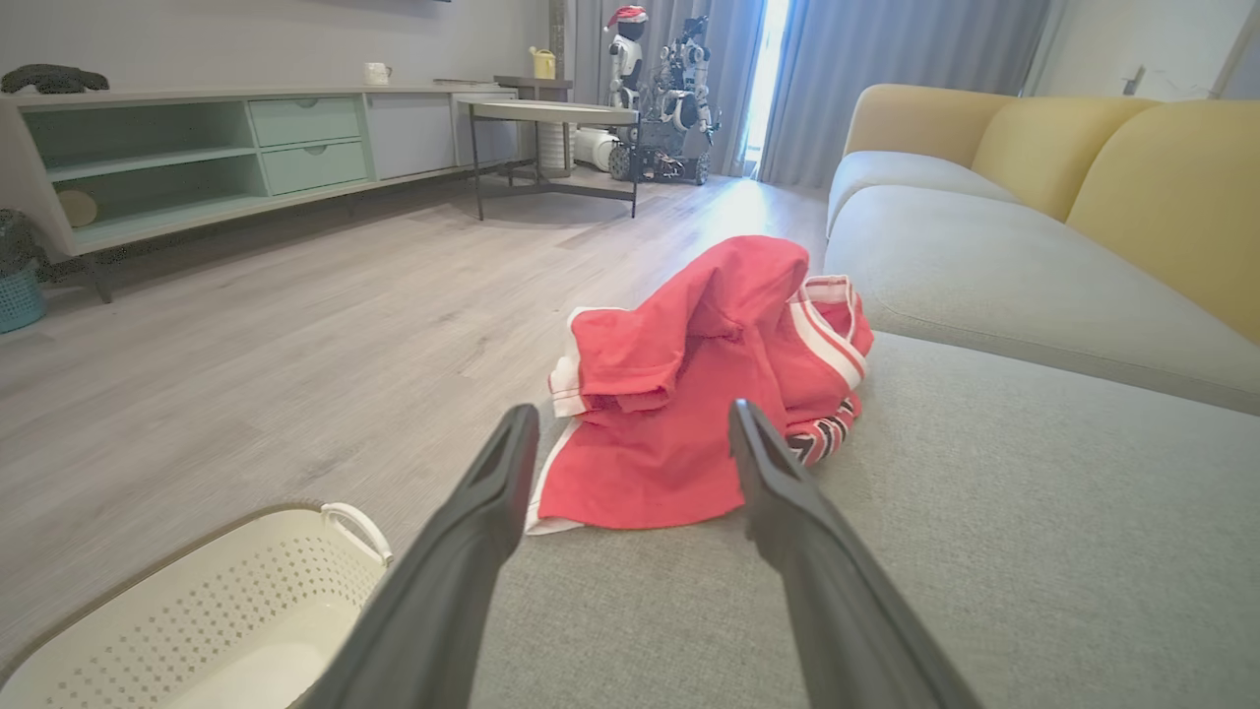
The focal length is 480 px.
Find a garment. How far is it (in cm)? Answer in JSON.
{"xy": [750, 333], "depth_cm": 26.3}
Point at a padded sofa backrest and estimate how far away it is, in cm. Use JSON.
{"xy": [1047, 134], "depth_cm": 155.6}
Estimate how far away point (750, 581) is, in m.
0.23
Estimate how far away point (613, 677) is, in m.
0.20
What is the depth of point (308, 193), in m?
1.67
